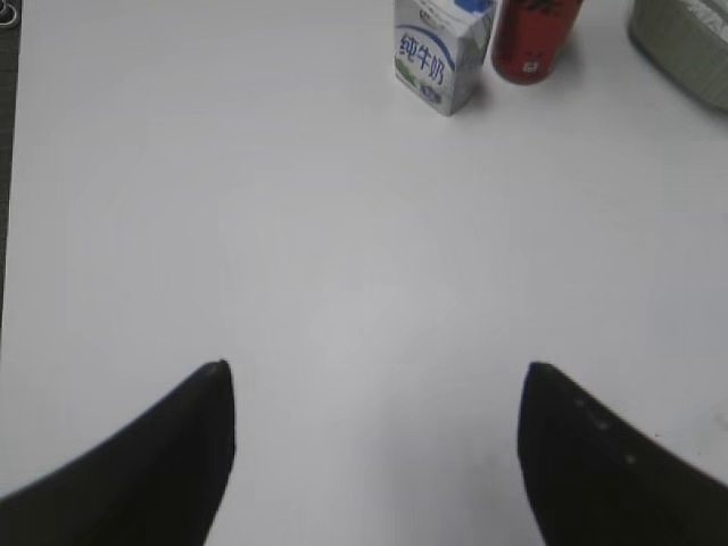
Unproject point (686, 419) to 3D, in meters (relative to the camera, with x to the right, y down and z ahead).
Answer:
(0.220, 0.112, 0.389)

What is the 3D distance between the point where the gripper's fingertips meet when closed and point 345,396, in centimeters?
29.7

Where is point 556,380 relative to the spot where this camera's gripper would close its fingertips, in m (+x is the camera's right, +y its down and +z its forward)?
(0.034, -0.009, -0.013)

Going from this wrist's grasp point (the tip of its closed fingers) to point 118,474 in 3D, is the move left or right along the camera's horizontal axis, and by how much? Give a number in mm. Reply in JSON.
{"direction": "left", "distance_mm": 36}

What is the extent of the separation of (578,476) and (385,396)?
0.322 metres

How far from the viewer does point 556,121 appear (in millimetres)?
462

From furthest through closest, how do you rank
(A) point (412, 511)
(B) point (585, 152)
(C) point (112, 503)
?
1. (B) point (585, 152)
2. (A) point (412, 511)
3. (C) point (112, 503)

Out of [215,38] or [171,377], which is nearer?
[171,377]

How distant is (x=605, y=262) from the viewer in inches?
16.73

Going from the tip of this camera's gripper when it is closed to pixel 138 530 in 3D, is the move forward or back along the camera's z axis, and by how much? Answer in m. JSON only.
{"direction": "back", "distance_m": 0.045}

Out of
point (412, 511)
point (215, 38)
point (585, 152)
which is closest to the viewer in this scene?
point (412, 511)

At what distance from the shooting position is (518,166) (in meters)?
0.453

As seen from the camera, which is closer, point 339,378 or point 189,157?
point 339,378

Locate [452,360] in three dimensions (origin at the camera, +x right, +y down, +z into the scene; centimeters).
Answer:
(6.2, 7.6, 41.1)

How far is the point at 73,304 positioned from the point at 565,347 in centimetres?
37.9

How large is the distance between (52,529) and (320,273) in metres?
0.376

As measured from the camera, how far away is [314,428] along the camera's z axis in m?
0.403

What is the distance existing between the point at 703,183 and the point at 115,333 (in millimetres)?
470

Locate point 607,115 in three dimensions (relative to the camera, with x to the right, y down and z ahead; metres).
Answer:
(0.197, -0.116, 0.460)

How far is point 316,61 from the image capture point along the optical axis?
495 mm

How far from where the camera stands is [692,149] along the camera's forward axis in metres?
0.446

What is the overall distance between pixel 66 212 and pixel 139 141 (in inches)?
3.29

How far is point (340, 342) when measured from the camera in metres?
0.420

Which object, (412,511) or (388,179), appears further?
(388,179)

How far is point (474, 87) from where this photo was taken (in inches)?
18.26

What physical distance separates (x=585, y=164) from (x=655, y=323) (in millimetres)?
134

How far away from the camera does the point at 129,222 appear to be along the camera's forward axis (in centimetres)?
46.2
